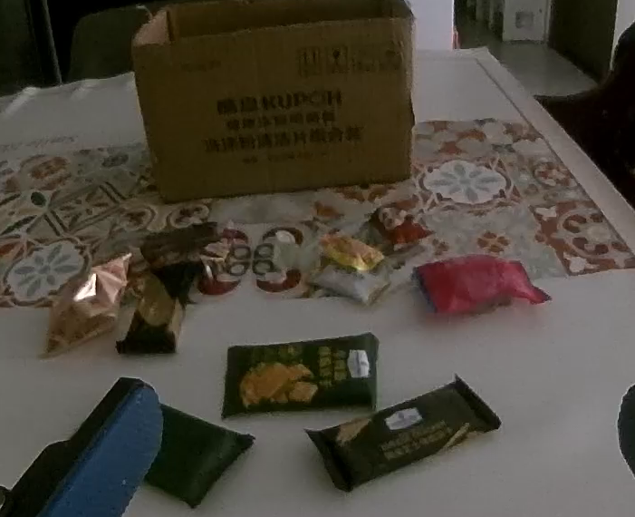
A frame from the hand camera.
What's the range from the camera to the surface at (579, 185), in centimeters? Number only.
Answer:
47
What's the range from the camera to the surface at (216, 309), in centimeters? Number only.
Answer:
38
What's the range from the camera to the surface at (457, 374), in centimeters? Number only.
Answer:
31
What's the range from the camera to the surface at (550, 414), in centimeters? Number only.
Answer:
28
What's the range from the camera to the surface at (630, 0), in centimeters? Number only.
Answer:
219
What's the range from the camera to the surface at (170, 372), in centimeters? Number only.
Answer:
33
